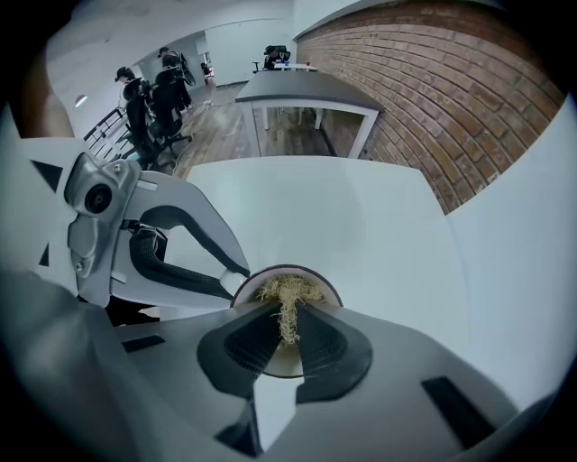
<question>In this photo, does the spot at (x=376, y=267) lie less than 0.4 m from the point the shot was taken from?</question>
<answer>yes</answer>
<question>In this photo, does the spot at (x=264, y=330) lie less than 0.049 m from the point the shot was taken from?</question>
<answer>no</answer>
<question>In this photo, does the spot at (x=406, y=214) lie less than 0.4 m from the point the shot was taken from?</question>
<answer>yes</answer>
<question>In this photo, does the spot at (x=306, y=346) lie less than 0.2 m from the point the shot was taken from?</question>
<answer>yes</answer>
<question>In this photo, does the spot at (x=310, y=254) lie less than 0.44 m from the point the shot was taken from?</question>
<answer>yes</answer>
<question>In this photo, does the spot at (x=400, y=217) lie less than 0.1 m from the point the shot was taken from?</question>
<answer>no</answer>
